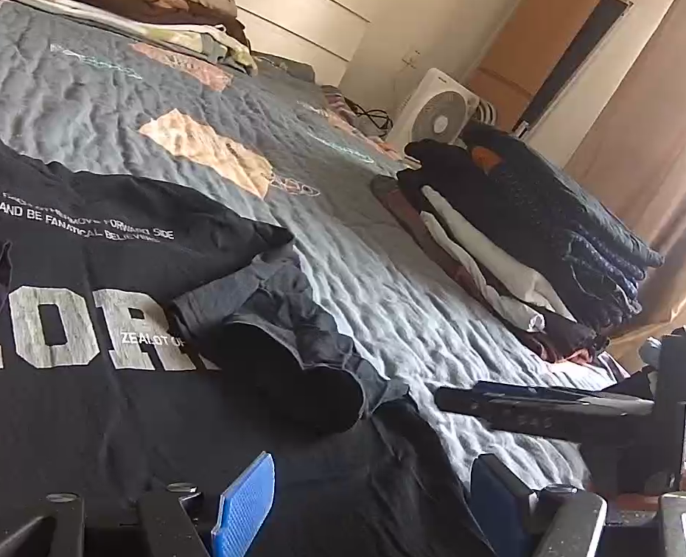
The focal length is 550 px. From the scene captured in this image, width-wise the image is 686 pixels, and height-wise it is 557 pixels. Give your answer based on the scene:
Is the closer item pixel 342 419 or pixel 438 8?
pixel 342 419

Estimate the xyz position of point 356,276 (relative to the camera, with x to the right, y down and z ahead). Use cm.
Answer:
(1.5, -0.2, 61.3)

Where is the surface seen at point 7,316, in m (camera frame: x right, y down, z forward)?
(-0.194, 0.018, 0.276)

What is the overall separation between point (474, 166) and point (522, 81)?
1.290 m

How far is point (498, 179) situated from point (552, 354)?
288 millimetres

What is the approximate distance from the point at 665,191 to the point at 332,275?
1.307 metres

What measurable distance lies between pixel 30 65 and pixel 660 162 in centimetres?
162.9

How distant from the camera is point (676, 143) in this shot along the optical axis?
1.431 meters

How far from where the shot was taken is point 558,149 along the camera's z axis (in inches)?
74.01

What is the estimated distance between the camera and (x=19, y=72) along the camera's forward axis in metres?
0.608

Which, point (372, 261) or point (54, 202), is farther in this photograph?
point (372, 261)

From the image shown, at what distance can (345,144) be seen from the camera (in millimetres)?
1221

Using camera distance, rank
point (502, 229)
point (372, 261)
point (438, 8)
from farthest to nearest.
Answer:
1. point (438, 8)
2. point (502, 229)
3. point (372, 261)

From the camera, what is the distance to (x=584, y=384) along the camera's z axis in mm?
718

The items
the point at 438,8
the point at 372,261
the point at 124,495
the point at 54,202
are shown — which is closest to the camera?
the point at 124,495

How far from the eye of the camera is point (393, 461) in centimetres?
36.3

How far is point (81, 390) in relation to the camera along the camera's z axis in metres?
0.266

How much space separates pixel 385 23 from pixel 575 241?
1.500 meters

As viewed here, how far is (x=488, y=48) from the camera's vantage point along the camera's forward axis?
2157 millimetres

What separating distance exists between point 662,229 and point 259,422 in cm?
150.2

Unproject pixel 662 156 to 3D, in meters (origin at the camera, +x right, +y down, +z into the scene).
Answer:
(0.968, -0.396, 1.465)

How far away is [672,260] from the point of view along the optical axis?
4.610 feet

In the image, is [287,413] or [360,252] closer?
[287,413]
